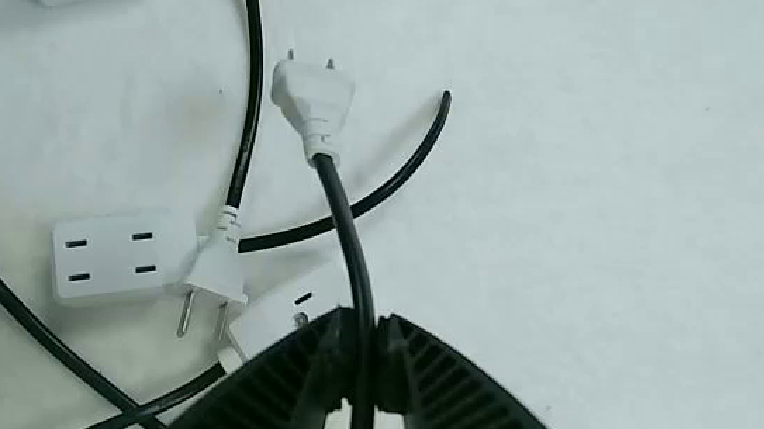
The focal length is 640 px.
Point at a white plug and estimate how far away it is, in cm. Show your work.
Pixel: (131, 256)
Opposite edges: (120, 216), (129, 298)
Size in pixels = √((129 − 120)² + (298 − 216)²) = 82 px
Physical size ≈ 2.9 cm
Distance = focal length × physical size ÷ size in pixels = 640 × 2.9 ÷ 82 = 22.6 cm
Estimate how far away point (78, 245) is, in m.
0.217
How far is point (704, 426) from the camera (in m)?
0.259
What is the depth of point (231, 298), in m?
0.224
